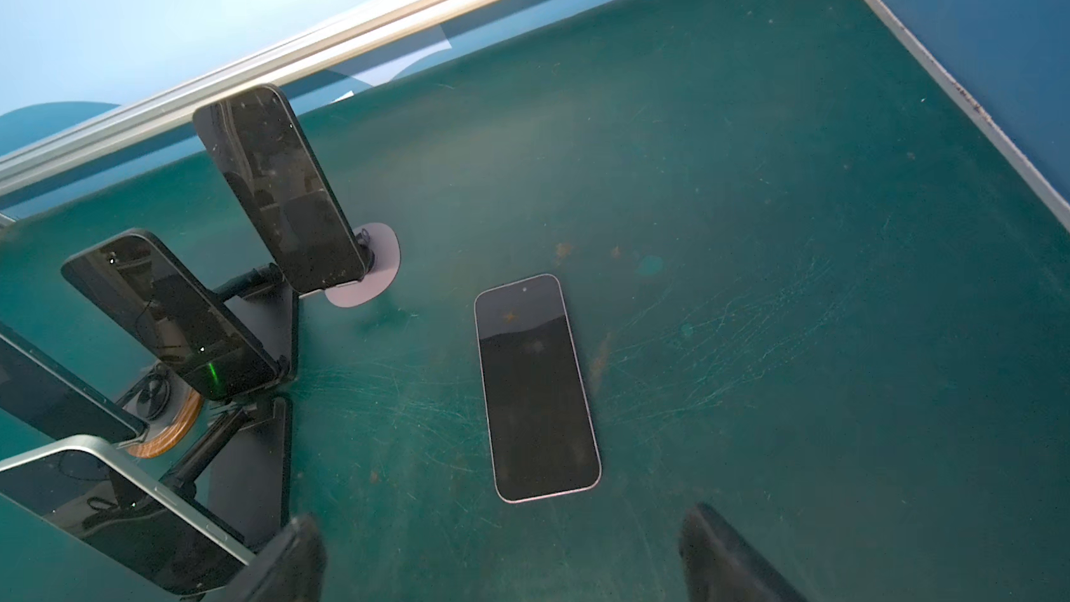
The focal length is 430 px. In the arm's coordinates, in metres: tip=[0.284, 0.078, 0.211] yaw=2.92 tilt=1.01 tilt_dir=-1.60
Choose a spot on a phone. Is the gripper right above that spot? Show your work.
Phone: at (538, 418)
Going straight down, the gripper lands at: (585, 542)
Offset right in the image ~ -0.023 m
Offset up in the image ~ 0.072 m
Image right, in the arm's axes = (cos(yaw), sin(yaw)) = (cos(2.92), sin(2.92)) = (-0.976, 0.220)
Image up, in the arm's axes = (-sin(yaw), cos(yaw)) = (-0.220, -0.976)
Move = offset right * image right + offset up * image up = -0.023 * (-0.976, 0.220) + 0.072 * (-0.220, -0.976) = (0.007, -0.075) m
Goal = tip + move = (0.284, 0.078) + (0.007, -0.075) = (0.291, 0.003) m
Distance to move = sqrt(0.007**2 + (-0.075)**2) = 0.075 m
Lined up (within 0.02 m)? 0.075 >= 0.02, so no
